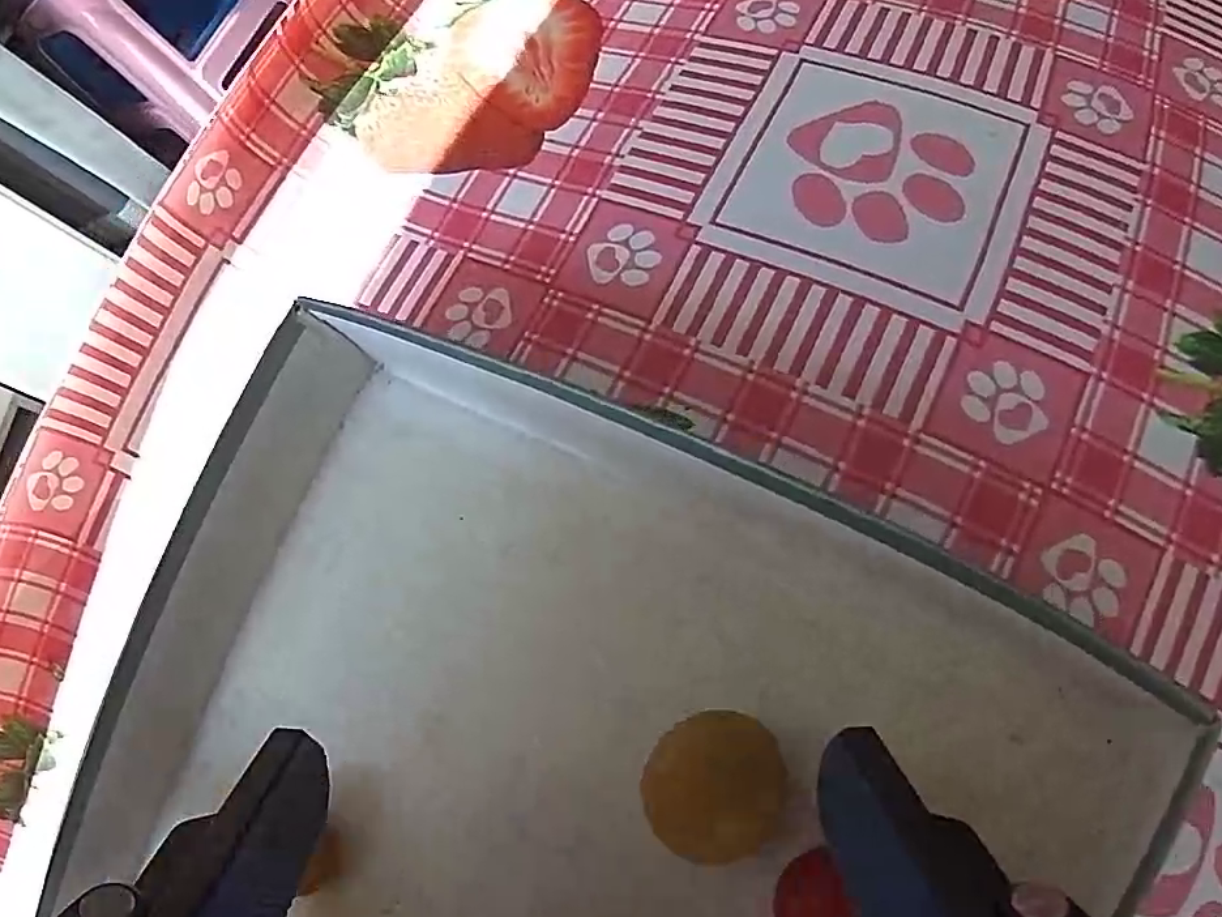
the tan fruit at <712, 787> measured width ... 3 cm
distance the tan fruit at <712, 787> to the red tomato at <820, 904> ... 3 cm
